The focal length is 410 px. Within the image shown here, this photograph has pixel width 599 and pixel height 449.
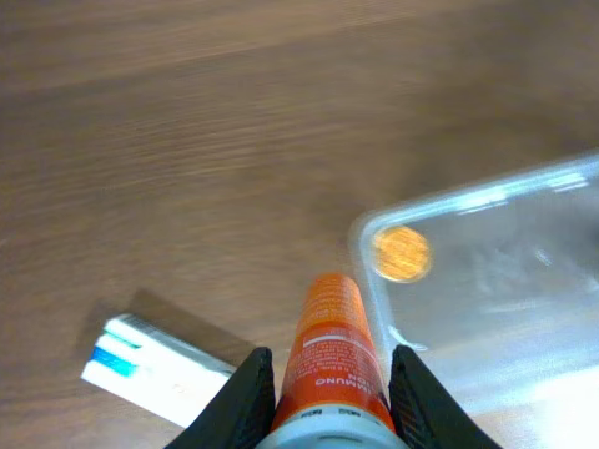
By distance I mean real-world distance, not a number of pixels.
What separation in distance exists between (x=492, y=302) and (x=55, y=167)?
0.40 meters

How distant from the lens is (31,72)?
1.232 feet

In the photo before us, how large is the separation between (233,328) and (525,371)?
0.25m

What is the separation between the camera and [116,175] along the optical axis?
36.5 cm

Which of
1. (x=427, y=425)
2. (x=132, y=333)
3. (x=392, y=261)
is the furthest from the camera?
(x=132, y=333)

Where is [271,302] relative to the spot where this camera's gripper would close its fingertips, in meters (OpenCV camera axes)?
(-0.031, 0.033, 0.255)

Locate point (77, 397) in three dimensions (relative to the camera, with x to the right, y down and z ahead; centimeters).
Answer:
(-18.7, 14.7, 35.9)

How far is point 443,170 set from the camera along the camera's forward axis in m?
0.34

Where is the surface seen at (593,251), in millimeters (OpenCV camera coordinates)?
(256, 24, 329)

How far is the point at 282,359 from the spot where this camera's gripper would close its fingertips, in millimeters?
265

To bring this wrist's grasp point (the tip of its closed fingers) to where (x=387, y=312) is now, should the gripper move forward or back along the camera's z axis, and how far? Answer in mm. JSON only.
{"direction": "forward", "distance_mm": 246}

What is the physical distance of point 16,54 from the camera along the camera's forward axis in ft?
1.24

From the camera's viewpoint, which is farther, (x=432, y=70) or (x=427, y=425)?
(x=432, y=70)

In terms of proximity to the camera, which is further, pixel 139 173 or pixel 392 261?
pixel 139 173

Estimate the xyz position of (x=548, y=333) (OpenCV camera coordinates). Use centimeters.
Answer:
(21.5, 9.5, 32.9)

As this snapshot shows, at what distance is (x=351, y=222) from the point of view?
0.35m

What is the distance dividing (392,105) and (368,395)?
309 mm

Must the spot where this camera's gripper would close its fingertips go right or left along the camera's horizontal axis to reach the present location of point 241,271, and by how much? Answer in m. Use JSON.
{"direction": "left", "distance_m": 0.057}

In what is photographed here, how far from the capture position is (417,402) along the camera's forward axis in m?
0.07

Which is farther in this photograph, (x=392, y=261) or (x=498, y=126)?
(x=498, y=126)

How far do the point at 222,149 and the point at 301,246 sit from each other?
0.11 meters

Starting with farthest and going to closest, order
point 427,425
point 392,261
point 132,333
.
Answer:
point 132,333
point 392,261
point 427,425

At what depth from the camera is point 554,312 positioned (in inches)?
12.98

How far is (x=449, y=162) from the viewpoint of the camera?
0.34m

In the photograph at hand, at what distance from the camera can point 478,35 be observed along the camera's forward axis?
1.133 feet

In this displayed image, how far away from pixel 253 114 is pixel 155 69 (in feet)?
0.32

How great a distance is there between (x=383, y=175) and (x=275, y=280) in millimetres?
130
